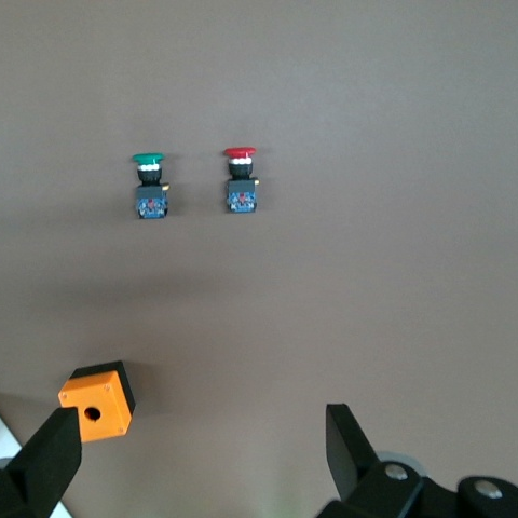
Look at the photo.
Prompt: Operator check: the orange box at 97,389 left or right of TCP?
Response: left

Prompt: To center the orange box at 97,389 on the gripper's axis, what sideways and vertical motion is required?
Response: left by 0.161 metres; down by 0.152 metres

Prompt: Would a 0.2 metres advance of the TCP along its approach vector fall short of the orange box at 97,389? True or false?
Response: true

